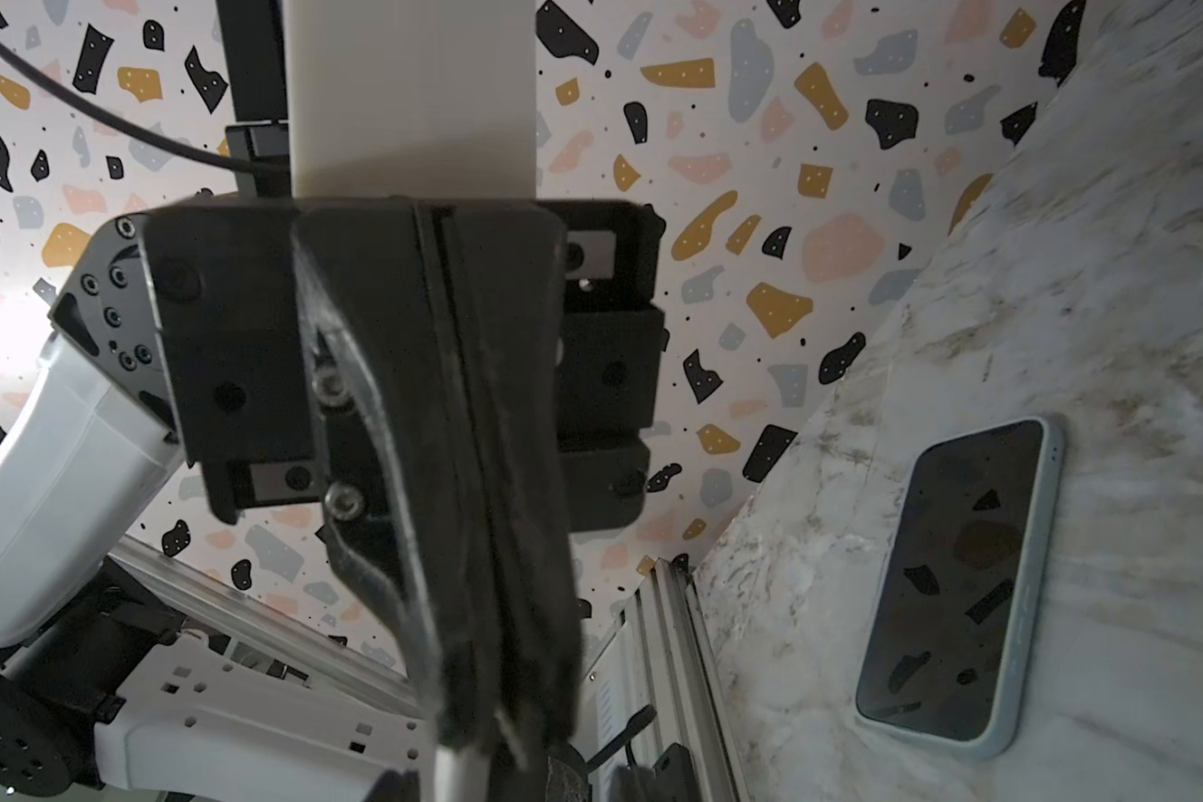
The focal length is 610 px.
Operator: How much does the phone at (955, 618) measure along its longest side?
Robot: 0.15 meters.
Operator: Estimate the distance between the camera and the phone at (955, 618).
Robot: 0.27 meters.
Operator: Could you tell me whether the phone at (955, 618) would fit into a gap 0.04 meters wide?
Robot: No.
